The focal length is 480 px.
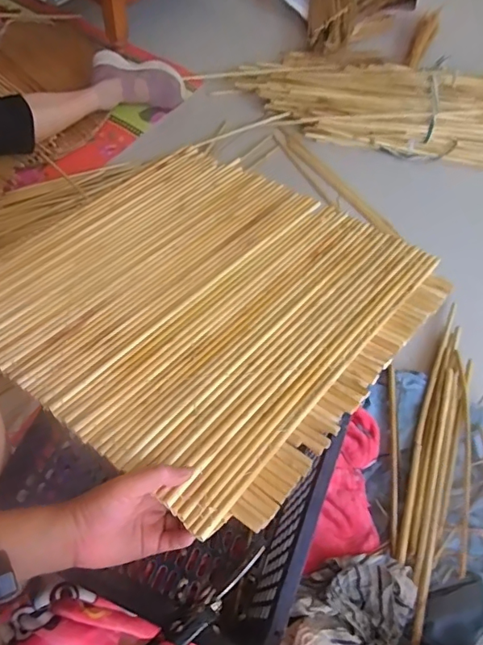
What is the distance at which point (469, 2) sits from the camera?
194.1 cm

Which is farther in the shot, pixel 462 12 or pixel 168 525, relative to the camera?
pixel 462 12

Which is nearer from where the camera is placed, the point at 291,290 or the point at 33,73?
the point at 291,290

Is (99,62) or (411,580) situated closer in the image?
(411,580)

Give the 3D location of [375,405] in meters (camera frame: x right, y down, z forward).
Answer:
(0.239, 0.158, 0.882)

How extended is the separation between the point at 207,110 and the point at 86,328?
975 millimetres

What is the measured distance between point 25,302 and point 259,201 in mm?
363

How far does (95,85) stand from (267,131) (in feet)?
1.44

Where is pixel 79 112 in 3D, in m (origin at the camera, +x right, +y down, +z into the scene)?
(-0.403, -0.500, 1.213)

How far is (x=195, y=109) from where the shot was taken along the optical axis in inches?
52.51

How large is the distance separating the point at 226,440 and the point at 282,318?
18.0cm

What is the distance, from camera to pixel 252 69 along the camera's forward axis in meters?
1.39

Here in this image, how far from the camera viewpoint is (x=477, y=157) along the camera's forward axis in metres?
1.25

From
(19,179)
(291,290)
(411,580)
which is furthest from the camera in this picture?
(19,179)

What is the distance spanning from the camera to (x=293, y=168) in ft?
4.18

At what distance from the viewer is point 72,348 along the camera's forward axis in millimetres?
507

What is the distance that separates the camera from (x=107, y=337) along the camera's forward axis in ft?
1.72

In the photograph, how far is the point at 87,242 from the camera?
2.096ft

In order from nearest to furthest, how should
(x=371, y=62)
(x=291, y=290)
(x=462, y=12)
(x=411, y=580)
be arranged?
(x=291, y=290) < (x=411, y=580) < (x=371, y=62) < (x=462, y=12)

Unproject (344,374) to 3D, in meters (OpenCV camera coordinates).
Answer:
(0.108, 0.060, 0.520)

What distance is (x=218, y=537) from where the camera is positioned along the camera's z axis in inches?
28.21

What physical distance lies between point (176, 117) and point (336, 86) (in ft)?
1.35

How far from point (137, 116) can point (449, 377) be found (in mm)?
999
